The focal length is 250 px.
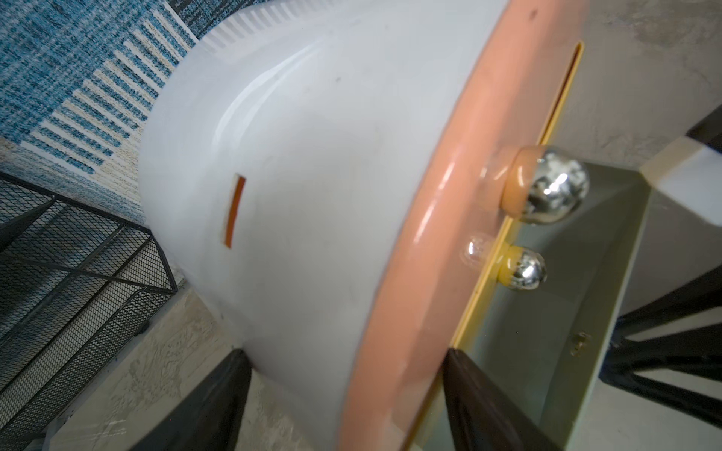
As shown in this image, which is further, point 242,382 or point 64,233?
point 64,233

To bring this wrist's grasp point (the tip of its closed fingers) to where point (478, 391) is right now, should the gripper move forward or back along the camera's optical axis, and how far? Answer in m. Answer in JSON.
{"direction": "back", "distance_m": 0.023}

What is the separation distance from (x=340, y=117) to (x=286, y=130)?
18 millimetres

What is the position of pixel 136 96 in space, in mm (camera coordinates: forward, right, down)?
(303, -256, -139)

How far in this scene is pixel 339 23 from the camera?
78mm

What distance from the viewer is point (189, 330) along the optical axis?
1.250 feet

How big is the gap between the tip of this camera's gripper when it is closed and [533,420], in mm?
186

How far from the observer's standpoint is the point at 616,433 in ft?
0.59

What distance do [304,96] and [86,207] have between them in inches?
16.03

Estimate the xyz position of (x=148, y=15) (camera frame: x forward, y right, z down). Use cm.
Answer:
(27.6, -22.0, -20.9)

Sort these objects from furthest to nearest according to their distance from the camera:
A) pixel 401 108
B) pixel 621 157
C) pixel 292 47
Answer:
pixel 621 157, pixel 292 47, pixel 401 108

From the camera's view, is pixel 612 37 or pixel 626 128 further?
pixel 612 37

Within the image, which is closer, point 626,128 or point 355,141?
point 355,141

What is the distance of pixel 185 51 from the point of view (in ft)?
1.01

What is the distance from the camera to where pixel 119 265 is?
374 millimetres

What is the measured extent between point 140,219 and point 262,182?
411mm

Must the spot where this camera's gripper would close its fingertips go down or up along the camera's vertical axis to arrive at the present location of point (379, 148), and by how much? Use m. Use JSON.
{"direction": "up", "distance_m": 0.066}

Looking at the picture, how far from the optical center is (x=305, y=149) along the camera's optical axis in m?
0.07

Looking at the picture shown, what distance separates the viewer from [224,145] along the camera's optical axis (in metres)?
0.09

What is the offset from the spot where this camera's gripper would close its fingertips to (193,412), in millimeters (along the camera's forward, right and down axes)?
(-31, -40, -4)

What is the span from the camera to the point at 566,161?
6.5 centimetres

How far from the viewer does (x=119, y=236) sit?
0.36m

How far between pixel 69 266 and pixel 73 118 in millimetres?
191

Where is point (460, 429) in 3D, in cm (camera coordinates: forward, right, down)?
(8.3, 3.7, 6.5)

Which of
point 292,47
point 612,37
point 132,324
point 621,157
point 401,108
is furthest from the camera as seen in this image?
point 132,324

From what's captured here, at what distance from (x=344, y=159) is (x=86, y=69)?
0.37 metres

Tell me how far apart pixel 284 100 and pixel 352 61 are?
0.077 feet
